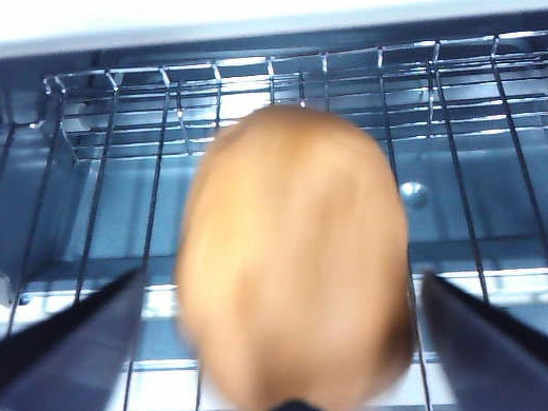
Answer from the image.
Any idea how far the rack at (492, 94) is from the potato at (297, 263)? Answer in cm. 21 cm
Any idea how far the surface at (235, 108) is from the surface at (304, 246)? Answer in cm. 19 cm
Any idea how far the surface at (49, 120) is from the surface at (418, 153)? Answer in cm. 19 cm
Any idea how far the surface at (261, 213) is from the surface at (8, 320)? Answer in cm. 17 cm
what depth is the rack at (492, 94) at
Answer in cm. 24 cm
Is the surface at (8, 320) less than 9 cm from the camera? nope
